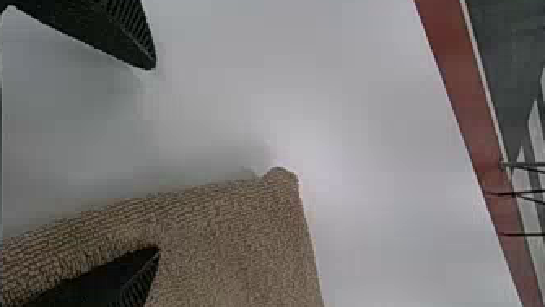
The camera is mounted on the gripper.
> In this image, which is closer: the surface at (241, 257) or the surface at (75, 119)?
It's the surface at (75, 119).
> Which one's nearer, the surface at (183, 236) or the surface at (230, 28)?
The surface at (183, 236) is closer to the camera.
> Going by depth from the camera, is the surface at (226, 262) the nearer one relative to the surface at (493, 211)?
Yep
> please estimate depth for the surface at (220, 234)
(in mm)
About 195 mm.
